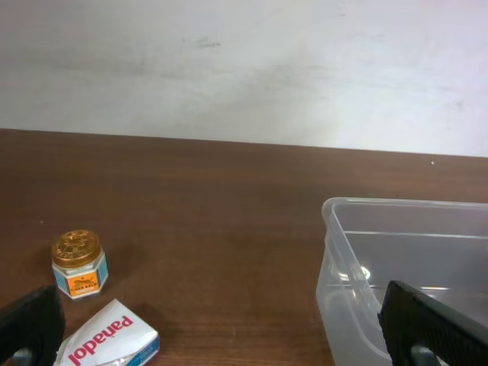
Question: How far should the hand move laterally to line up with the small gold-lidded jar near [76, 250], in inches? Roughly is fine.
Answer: 5 left

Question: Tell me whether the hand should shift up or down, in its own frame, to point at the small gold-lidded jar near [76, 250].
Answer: down

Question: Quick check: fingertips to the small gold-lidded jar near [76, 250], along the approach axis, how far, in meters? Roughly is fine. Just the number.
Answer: 0.15

